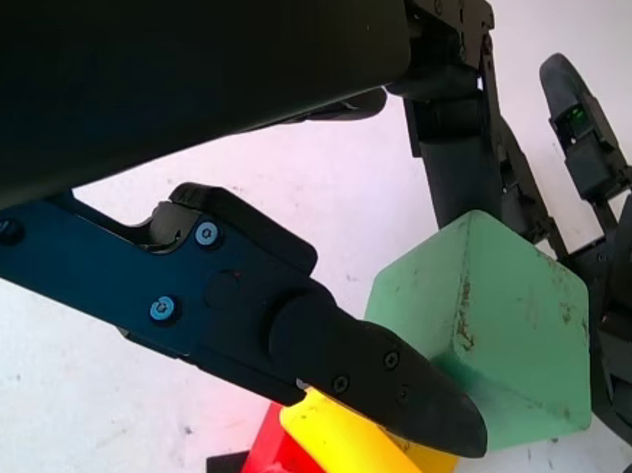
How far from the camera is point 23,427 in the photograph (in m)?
0.211

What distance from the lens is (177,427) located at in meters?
0.229

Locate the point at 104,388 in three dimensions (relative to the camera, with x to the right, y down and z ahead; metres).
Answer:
(-0.080, 0.057, 0.225)

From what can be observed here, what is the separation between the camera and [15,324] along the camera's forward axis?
22.3cm

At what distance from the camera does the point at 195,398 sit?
236 millimetres

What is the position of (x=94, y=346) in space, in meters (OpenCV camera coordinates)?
(-0.085, 0.042, 0.230)

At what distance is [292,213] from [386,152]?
74 mm

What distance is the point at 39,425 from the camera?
213 mm

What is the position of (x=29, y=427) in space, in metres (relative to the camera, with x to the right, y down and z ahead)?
(-0.101, 0.067, 0.212)

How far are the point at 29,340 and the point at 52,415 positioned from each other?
29 millimetres

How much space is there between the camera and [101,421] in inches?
8.69

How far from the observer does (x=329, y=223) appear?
288 mm

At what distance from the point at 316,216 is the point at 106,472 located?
0.141 m

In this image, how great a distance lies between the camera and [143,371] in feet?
0.762

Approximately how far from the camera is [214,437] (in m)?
0.233
